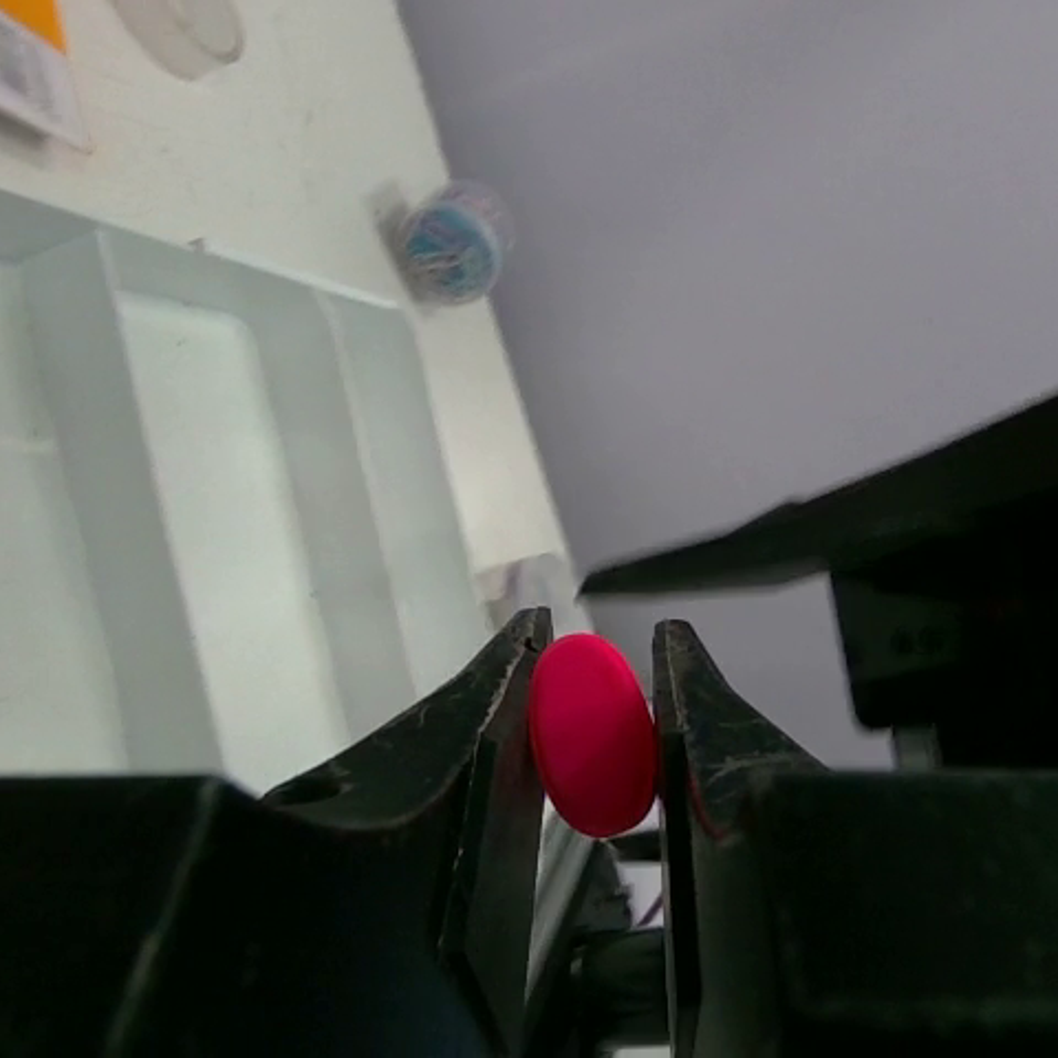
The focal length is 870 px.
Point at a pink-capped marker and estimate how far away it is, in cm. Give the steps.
Location: (591, 726)
Edges: (560, 640), (623, 830)
Apparent size = √((623 - 560)² + (830 - 640)²) = 200 px
Physical size ≈ 2.5 cm
Distance = focal length × physical size / apparent size = 870 × 2.5 / 200 = 10.9 cm
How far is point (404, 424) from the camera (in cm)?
40.3
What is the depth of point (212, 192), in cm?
35.0
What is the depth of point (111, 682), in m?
0.251
